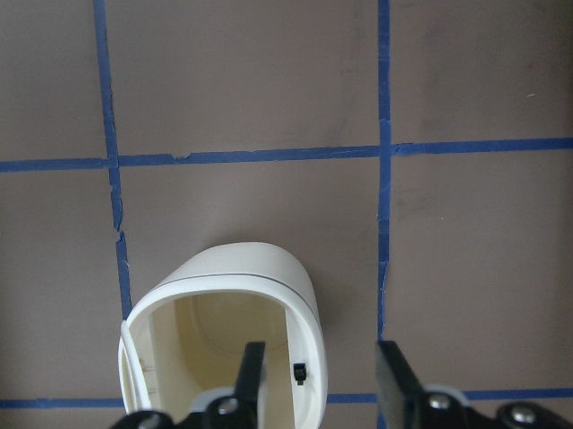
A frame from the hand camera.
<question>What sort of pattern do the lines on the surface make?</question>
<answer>A grid of rectangles</answer>
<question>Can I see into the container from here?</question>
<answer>Yes, its open side shows part of the inside.</answer>
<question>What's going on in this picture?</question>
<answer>A gripper is above a rounded, off-white container with a small black piece on its rim, resting on a brownish-grey surface marked with blue tape.</answer>
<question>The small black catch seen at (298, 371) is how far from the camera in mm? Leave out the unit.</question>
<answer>261</answer>
